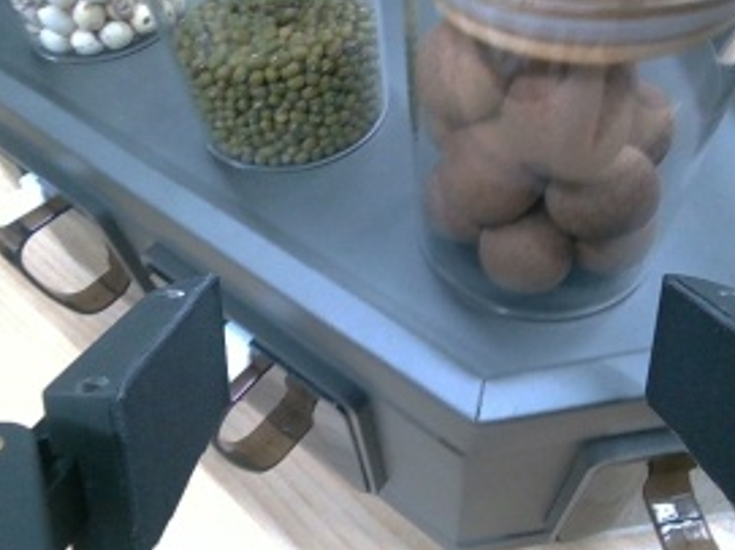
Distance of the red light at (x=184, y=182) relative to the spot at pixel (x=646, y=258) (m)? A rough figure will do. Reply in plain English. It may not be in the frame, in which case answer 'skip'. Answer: skip
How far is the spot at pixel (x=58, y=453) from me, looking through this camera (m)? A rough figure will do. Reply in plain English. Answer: Close to 0.07 m.
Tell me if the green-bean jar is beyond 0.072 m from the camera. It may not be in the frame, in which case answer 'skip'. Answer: yep
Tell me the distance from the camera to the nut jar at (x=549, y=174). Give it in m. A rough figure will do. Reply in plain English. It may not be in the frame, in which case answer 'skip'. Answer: The camera is 0.11 m from the nut jar at (x=549, y=174).
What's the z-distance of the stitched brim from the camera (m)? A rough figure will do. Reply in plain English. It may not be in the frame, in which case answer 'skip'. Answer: skip
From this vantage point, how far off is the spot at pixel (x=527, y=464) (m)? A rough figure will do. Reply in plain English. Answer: 0.14 m or so.
